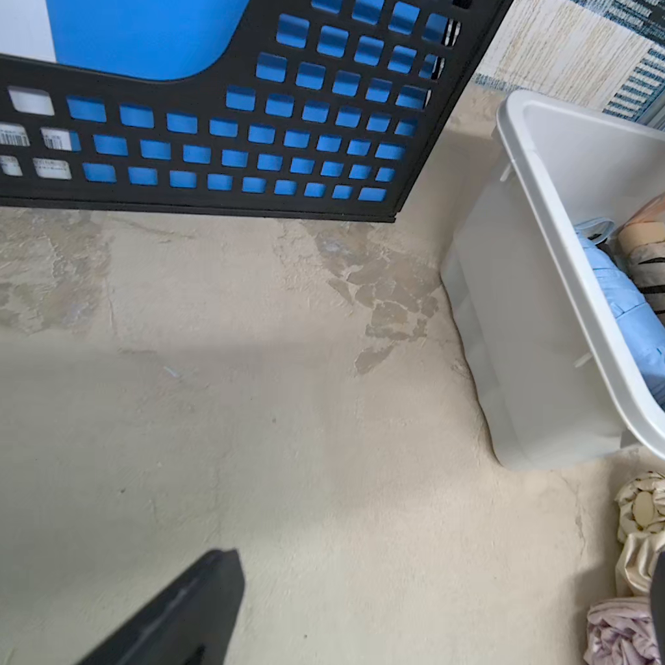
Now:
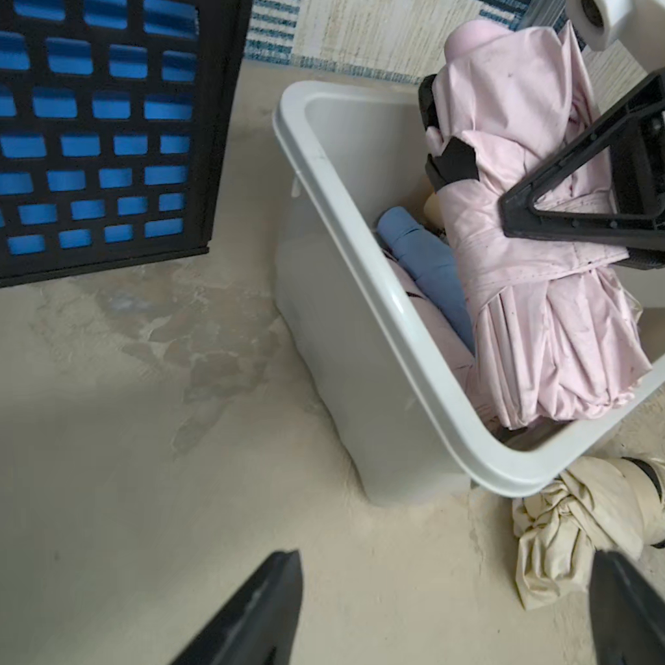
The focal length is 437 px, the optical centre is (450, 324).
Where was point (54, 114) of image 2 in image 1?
[342, 92]
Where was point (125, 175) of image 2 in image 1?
[364, 147]
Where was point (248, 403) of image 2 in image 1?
[410, 350]
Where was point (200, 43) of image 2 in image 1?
[453, 52]
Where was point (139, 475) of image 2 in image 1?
[330, 381]
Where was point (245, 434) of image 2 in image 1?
[406, 373]
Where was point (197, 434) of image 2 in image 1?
[372, 363]
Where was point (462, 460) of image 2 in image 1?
[627, 415]
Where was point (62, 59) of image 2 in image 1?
[362, 54]
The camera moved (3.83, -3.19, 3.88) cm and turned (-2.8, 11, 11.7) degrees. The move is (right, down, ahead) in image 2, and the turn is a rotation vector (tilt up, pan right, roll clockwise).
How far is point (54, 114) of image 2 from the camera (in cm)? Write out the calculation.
Same point in image 1: (342, 92)
Lens distortion: small, but non-square pixels can throw off triangulation
Estimated depth ≈ 19.0 cm
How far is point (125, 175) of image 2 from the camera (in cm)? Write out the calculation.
Same point in image 1: (364, 147)
Lens distortion: small, but non-square pixels can throw off triangulation
Estimated depth ≈ 23.1 cm
